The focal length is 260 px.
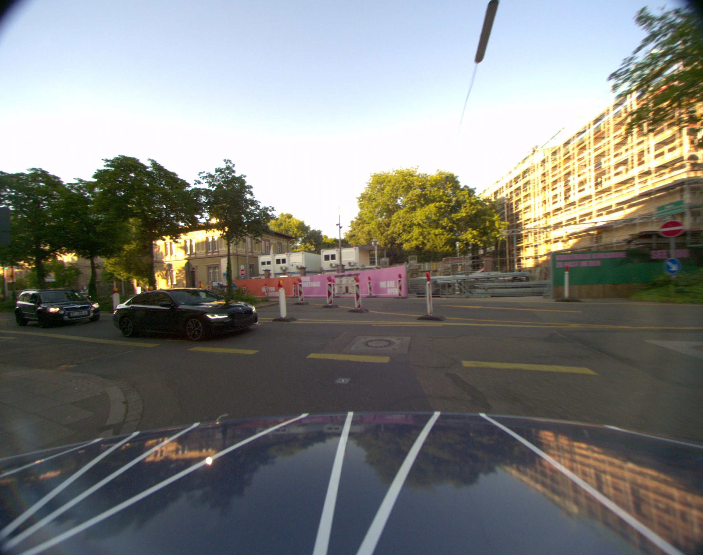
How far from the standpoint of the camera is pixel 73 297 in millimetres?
12736

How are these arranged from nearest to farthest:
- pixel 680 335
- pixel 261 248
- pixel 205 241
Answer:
pixel 680 335 < pixel 205 241 < pixel 261 248

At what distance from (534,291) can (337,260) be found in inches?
899

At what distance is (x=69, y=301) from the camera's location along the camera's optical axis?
1244cm

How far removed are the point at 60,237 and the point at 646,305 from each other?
1246 inches

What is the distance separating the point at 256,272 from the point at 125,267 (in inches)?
799

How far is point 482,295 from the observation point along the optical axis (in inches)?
549

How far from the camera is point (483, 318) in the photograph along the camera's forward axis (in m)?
8.32

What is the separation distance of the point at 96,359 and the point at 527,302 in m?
14.9

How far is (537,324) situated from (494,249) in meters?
52.8

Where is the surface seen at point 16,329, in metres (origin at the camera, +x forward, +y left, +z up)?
(11.51, 15.16, -2.37)

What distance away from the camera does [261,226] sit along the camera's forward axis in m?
14.6

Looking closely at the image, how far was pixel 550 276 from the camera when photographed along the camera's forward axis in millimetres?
11436

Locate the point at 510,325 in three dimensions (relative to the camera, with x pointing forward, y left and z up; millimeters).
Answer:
(7161, -4461, -1359)

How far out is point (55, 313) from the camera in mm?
10902

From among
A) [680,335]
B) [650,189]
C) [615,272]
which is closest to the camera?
[680,335]

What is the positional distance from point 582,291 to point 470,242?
3142cm

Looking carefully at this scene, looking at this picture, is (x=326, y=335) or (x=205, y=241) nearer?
(x=326, y=335)

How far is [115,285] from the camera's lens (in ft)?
157

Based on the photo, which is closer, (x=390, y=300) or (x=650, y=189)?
(x=390, y=300)

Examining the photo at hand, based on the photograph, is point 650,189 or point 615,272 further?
point 650,189

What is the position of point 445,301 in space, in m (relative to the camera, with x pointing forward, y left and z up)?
(13.11, -4.80, -1.24)

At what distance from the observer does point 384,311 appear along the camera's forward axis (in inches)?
431
